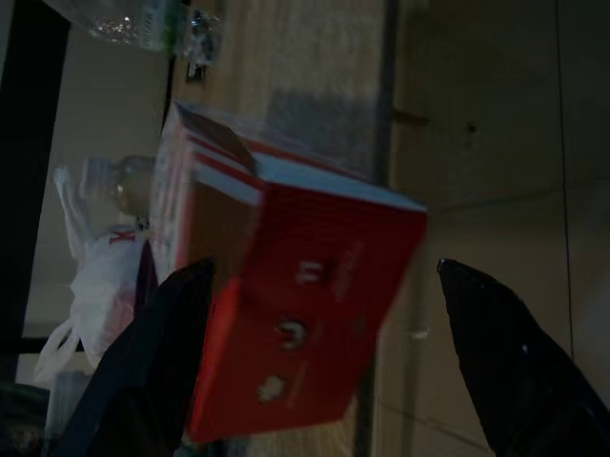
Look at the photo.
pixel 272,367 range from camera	14.4 centimeters
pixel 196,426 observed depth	14.2 centimeters
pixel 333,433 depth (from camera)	18.9 centimeters
